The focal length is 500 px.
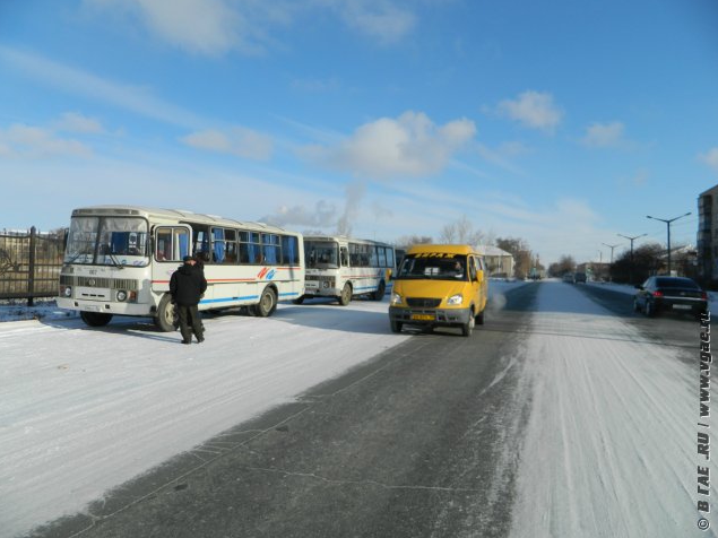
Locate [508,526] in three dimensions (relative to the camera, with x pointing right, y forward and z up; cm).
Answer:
(97, 327, -167)

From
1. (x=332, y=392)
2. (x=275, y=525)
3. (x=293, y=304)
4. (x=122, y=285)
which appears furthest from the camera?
(x=293, y=304)

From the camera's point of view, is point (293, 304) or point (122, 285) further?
point (293, 304)

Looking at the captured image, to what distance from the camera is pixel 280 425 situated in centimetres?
524

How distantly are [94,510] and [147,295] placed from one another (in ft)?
26.5

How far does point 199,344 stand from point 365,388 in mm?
4552

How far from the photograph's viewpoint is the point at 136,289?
35.4 feet

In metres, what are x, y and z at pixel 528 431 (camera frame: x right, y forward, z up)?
(1.73, 5.14, -1.66)

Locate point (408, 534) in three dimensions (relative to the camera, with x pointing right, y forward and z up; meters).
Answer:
(0.31, 3.18, -1.68)

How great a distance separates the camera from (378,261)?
25.8 m

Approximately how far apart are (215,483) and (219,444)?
834mm

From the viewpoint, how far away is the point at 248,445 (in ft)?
15.3

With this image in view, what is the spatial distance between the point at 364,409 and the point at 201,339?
535 centimetres

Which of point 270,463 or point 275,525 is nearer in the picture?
point 275,525

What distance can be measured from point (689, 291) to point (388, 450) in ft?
56.7

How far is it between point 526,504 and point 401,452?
49.9 inches

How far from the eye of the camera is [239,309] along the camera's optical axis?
57.3 feet

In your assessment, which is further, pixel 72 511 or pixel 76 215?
pixel 76 215

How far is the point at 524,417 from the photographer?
5603mm

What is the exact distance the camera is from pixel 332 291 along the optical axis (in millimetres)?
20344

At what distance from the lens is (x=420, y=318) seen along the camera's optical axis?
1139 cm

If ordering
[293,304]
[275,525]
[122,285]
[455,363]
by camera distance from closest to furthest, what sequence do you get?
1. [275,525]
2. [455,363]
3. [122,285]
4. [293,304]

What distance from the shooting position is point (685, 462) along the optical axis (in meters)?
4.35
